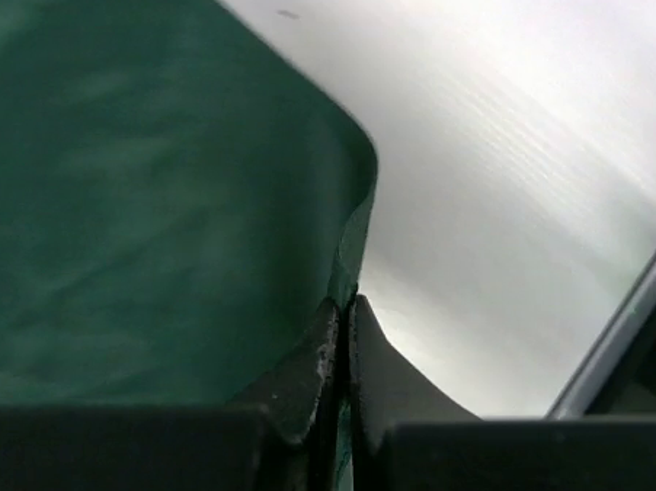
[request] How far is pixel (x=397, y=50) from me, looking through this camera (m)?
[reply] Roughly 0.214 m from the viewpoint.
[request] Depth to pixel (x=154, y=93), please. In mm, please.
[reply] That's 197 mm.
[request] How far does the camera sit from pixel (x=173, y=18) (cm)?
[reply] Its depth is about 19.9 cm.
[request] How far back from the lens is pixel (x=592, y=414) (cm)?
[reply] Around 22.2 cm.
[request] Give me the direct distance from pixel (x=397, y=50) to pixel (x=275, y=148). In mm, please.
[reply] That's roughly 61 mm.
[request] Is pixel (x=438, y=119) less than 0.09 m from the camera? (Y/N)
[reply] N.
